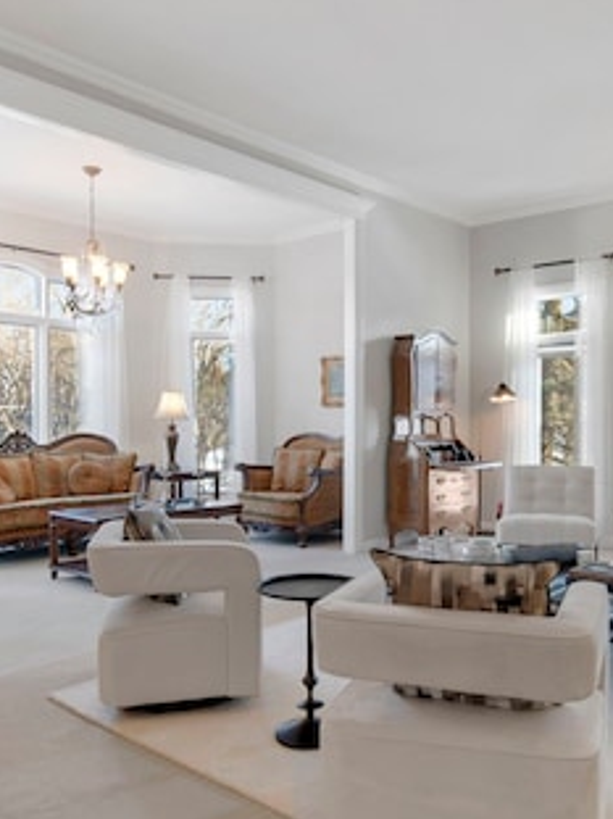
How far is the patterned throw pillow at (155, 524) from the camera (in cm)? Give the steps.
Endpoints: (122, 534), (179, 534)
True span: about 23.9 cm
Apparent span = 179 - 122 = 57 px
Focal length: about 780 px
Distance from the camera = focal length * true span / apparent span = 780 * 23.9 / 57 = 327.1 cm
